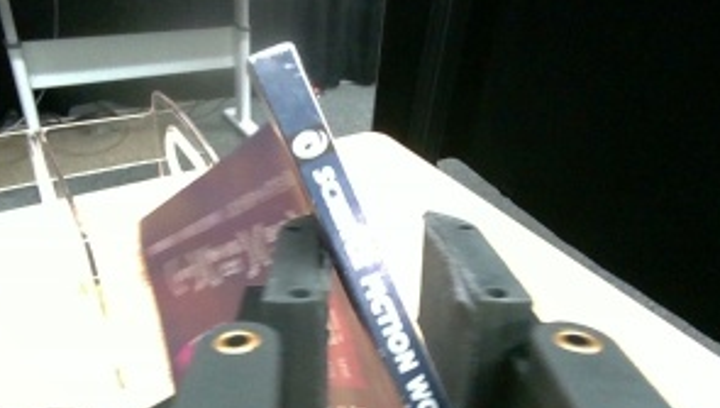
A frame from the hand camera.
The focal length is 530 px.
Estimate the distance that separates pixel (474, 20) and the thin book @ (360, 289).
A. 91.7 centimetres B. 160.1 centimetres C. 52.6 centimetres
B. 160.1 centimetres
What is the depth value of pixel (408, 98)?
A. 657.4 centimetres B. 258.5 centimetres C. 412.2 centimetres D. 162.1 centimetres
D. 162.1 centimetres
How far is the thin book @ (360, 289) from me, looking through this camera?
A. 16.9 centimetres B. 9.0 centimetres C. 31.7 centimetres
B. 9.0 centimetres
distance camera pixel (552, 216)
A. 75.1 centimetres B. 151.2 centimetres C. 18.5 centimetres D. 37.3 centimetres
B. 151.2 centimetres
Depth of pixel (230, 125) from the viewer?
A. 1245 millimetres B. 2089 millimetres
B. 2089 millimetres
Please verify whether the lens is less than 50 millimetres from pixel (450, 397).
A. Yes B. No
B. No
